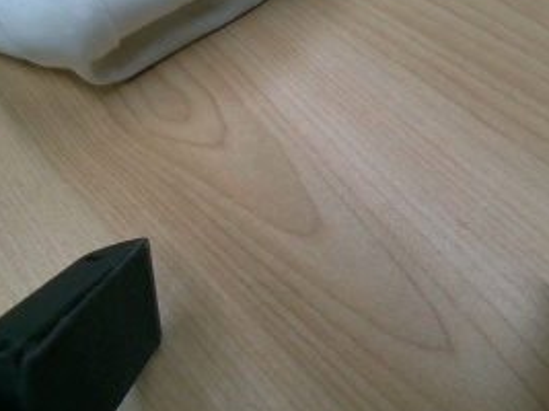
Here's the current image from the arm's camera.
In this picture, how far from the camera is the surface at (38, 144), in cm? 12.9 centimetres.
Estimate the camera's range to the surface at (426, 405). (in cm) 8.6 centimetres.
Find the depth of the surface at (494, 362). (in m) 0.088 metres.
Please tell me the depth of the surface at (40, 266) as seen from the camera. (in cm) 11.1 centimetres.
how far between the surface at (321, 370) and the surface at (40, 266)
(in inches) 2.8 inches.
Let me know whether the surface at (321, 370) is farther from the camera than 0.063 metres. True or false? True.
